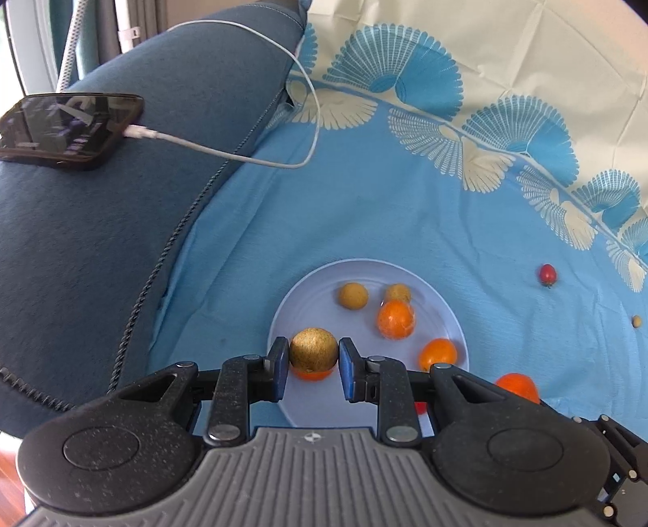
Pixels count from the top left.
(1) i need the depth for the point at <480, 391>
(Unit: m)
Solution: 0.075 meters
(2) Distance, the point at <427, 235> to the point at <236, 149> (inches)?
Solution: 10.0 inches
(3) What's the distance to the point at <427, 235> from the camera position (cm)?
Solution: 36.3 centimeters
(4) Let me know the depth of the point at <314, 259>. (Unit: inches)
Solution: 12.4 inches
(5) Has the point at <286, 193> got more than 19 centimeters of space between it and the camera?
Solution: yes
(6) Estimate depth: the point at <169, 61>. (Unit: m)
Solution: 0.224 meters
